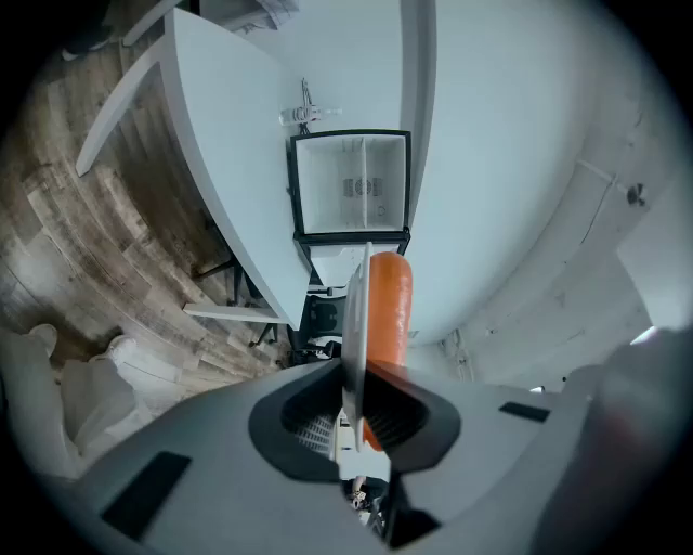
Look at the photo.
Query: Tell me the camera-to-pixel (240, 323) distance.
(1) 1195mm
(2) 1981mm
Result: (1) 1195mm
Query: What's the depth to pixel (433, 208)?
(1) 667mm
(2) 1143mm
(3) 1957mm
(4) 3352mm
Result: (2) 1143mm
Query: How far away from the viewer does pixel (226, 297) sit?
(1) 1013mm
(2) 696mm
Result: (1) 1013mm
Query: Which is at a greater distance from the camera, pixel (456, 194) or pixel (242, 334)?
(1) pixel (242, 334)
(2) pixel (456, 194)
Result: (1) pixel (242, 334)
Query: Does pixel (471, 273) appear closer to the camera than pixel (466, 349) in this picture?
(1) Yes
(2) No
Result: (1) Yes
